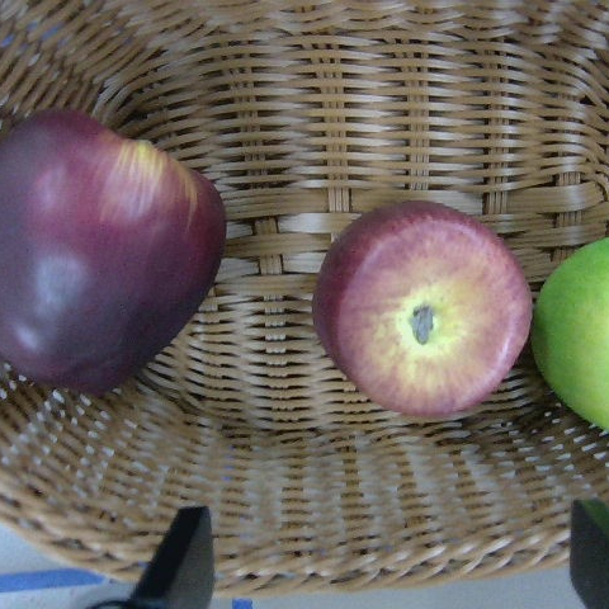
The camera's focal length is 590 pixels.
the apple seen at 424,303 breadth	75 millimetres.
